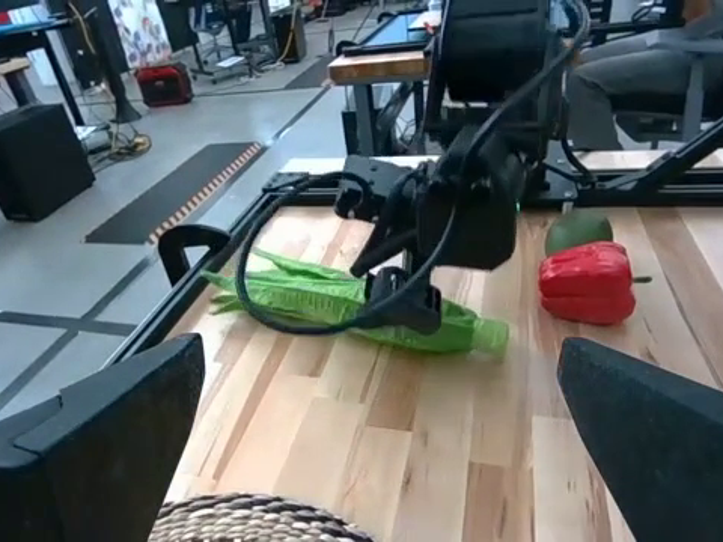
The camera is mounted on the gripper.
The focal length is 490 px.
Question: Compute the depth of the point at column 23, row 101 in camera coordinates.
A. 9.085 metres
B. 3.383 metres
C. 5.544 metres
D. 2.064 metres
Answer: B

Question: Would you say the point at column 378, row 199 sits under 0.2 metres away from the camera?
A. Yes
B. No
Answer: B

